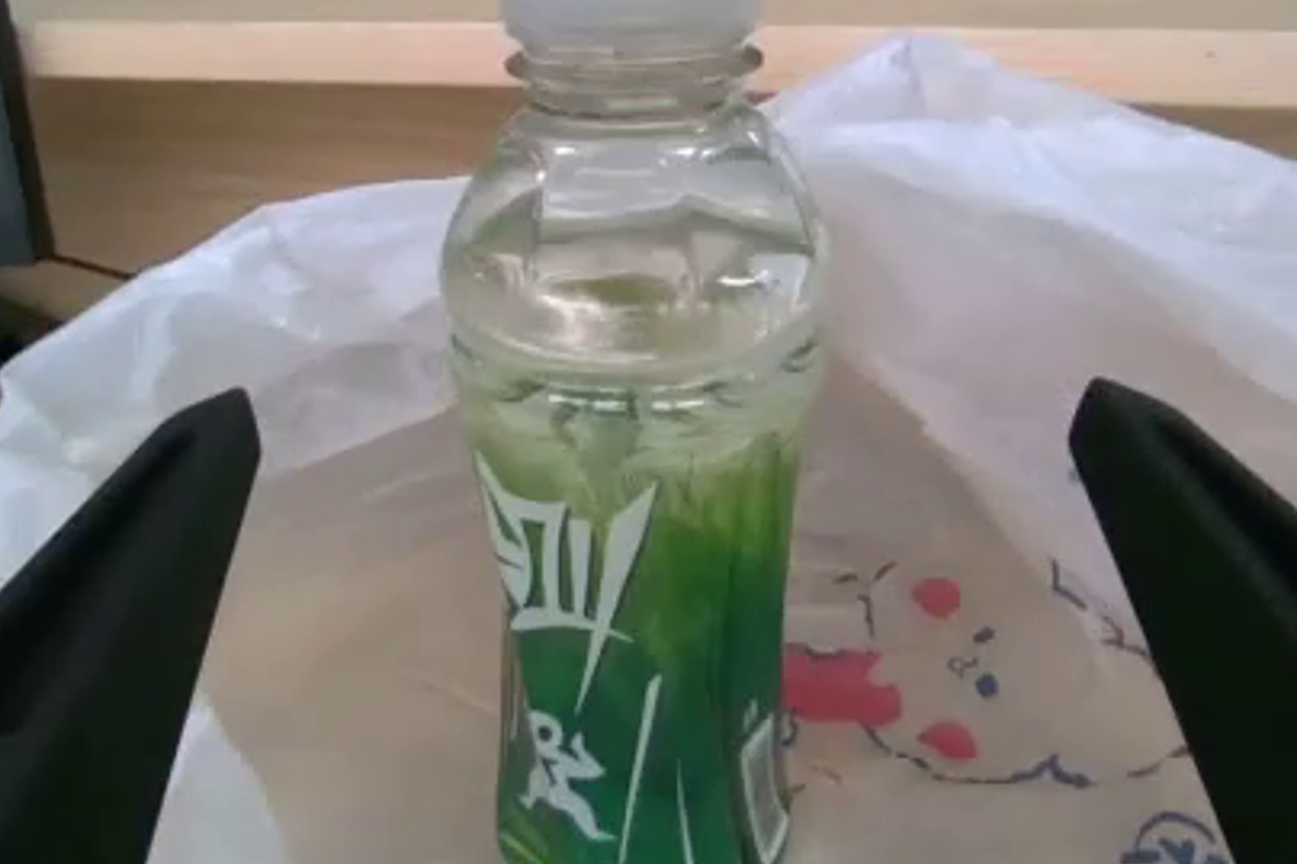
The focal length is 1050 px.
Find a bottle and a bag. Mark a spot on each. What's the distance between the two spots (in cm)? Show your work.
Bottle: pixel (627, 435), depth: about 16.8 cm
Bag: pixel (1244, 367), depth: about 23.4 cm
Offset across the image: about 14.2 cm
Depth offset = 23.4 - 16.8 = 6.6 cm
Straight-line distance = sqrt(offset across the image^2 + depth offset^2) = sqrt(14.2^2 + 6.6^2) = 15.7 cm
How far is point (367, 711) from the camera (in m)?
0.315
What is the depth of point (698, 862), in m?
0.227
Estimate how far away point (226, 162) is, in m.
0.492
